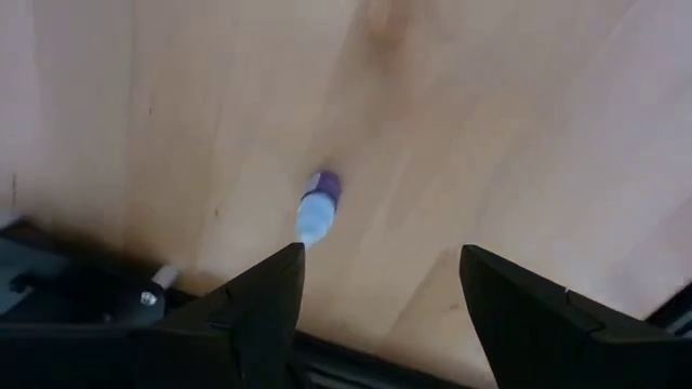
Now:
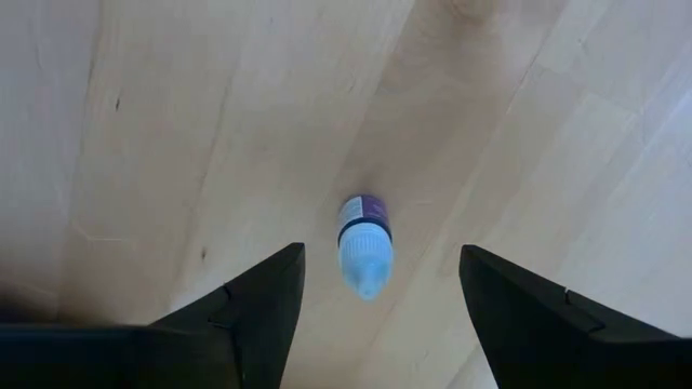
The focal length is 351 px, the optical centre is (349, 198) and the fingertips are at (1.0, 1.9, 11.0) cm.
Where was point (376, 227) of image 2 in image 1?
[326, 196]
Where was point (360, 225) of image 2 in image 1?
[312, 194]
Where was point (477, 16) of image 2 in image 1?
[393, 40]
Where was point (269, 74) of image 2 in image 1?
[250, 92]
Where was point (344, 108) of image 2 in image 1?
[305, 111]
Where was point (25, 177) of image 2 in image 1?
[95, 164]
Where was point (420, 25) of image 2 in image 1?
[354, 48]
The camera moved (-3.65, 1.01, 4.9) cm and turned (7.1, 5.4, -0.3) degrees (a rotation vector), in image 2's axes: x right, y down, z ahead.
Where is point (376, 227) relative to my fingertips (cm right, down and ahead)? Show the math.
Match in image 1: (326, 196)
Lens distortion: small
Without the rotation = (326, 196) rotated by (-7.1, -5.4, 0.3) degrees = (292, 240)
Shift in x = 292 − 376 = -84 px
Pixels from centre = 292 − 349 = -57 px
Depth = (focal length × move right − pixels from centre × move ahead) ÷ shift = (351 × (-3.65) − (-57) × 4.9) ÷ (-84) = (-1281.15 − (-279.3)) ÷ (-84) = -1001.85 ÷ (-84) = 11.9 cm
Right of the camera = (x − centre x) × depth ÷ focal length = (376 − 349) × 11.9 ÷ 351 = 0.9 cm
Down from the camera = (y − centre y) × depth ÷ focal length = (227 − 198) × 11.9 ÷ 351 = 1.0 cm
From the fingertips = (right, down, depth) − fingertips = (0.9, 1.0, 11.9) − (1.0, 1.9, 11.0) = (-0.1, -0.9, 0.9) cm
Would closing now pinch that exact spot? maybe
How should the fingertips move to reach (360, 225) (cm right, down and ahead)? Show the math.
Match in image 1: (312, 194)
Lens distortion: small
Without the rotation = (312, 194) rotated by (-7.1, -5.4, 0.3) degrees = (278, 238)
Shift in x = 278 − 360 = -82 px
Pixels from centre = 278 − 349 = -71 px
Depth = (focal length × move right − pixels from centre × move ahead) ÷ shift = (351 × (-3.65) − (-71) × 4.9) ÷ (-82) = (-1281.15 − (-347.9)) ÷ (-82) = -933.25 ÷ (-82) = 11.4 cm
Right of the camera = (x − centre x) × depth ÷ focal length = (360 − 349) × 11.4 ÷ 351 = 0.4 cm
Down from the camera = (y − centre y) × depth ÷ focal length = (225 − 198) × 11.4 ÷ 351 = 0.9 cm
From the fingertips = (right, down, depth) − fingertips = (0.4, 0.9, 11.4) − (1.0, 1.9, 11.0) = (-0.6, -1.0, 0.4) cm
Would closing now pinch that exact spot? maybe
